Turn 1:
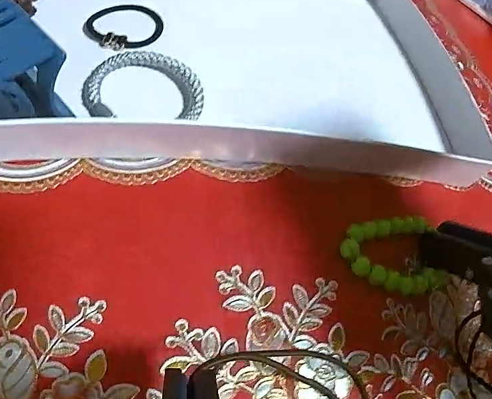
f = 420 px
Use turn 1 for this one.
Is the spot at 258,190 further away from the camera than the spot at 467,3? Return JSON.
{"answer": false}
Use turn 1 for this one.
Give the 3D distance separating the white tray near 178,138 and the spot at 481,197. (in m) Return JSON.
{"answer_m": 0.21}
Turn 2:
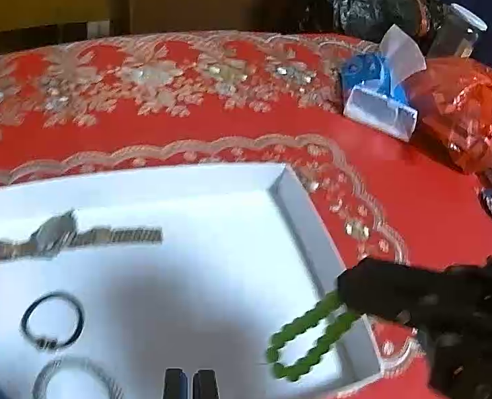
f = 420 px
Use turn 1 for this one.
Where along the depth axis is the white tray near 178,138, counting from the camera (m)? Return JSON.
{"answer_m": 0.18}
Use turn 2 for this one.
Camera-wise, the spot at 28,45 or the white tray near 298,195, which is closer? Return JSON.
{"answer": "white tray near 298,195"}
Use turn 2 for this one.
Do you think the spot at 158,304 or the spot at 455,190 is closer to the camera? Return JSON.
{"answer": "spot at 158,304"}
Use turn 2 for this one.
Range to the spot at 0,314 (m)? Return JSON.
{"answer_m": 0.25}
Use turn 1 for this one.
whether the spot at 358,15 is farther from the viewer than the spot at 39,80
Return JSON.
{"answer": true}
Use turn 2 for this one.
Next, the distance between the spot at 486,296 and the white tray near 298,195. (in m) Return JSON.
{"answer_m": 0.23}
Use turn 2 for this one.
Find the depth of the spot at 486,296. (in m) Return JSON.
{"answer_m": 0.15}
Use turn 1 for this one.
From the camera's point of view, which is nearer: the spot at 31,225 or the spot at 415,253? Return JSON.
{"answer": "spot at 31,225"}
